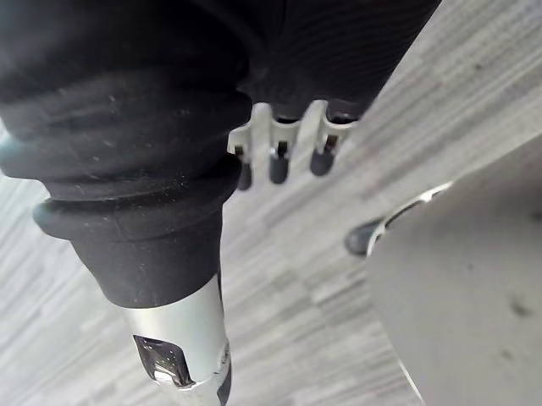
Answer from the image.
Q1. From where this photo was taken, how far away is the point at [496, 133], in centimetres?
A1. The camera is 48.2 cm from the point at [496, 133].

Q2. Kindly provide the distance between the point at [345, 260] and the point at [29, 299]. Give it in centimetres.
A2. About 113.1 cm.

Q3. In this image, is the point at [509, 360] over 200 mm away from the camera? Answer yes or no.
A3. No

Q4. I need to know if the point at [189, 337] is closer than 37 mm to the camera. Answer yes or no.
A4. No

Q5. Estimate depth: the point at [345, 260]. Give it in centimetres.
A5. It's roughly 57.5 cm from the lens.

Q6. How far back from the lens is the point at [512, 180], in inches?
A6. Approximately 4.3 in.

